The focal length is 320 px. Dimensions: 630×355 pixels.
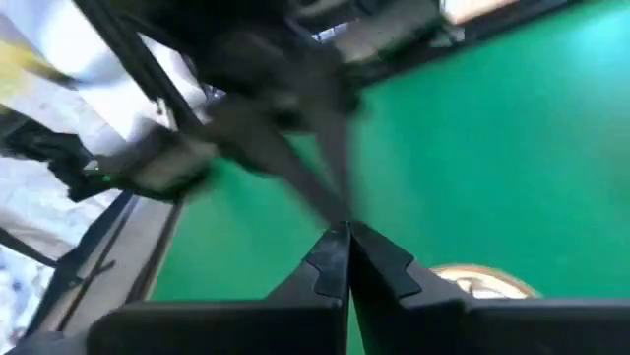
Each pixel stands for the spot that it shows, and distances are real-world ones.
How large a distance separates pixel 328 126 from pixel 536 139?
0.787 ft

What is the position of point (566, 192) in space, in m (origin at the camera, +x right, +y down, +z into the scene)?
(0.180, 0.010, 0.232)

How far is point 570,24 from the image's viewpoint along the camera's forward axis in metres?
0.40

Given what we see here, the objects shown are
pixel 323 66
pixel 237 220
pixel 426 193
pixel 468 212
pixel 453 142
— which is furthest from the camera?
pixel 237 220

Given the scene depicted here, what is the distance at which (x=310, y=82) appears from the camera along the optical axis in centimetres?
12.9

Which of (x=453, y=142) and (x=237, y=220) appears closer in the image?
(x=453, y=142)

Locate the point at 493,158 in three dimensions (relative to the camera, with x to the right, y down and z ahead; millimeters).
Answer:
(153, -18, 282)

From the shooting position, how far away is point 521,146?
11.05 inches

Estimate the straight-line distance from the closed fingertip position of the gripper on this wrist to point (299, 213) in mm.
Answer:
219

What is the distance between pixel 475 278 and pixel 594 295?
0.06 meters

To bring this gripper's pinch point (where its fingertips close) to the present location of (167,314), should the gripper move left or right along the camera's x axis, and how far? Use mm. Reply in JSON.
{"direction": "left", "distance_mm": 27}

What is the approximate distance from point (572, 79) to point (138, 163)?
0.39 meters

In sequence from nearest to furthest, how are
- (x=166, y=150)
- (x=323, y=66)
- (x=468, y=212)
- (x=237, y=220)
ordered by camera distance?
(x=323, y=66) → (x=166, y=150) → (x=468, y=212) → (x=237, y=220)

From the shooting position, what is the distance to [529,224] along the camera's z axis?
224mm

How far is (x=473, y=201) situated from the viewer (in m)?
0.26

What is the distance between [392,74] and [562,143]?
26.7cm

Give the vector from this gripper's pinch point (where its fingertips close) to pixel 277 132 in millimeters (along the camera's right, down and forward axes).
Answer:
(-28, -37, 22)

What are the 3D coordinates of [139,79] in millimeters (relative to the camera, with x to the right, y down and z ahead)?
(-271, -148, 474)

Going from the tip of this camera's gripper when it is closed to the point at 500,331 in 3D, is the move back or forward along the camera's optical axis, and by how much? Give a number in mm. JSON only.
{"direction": "back", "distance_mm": 73}

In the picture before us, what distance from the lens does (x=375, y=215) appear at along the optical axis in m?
0.28

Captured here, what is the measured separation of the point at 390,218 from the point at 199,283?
0.622 feet

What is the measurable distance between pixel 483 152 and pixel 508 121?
0.161ft

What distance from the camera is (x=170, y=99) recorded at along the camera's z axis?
0.51 meters

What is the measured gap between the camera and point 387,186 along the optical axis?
306 millimetres

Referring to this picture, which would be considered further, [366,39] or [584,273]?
[584,273]

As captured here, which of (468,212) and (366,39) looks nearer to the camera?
(366,39)

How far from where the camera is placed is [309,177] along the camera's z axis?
0.12 metres
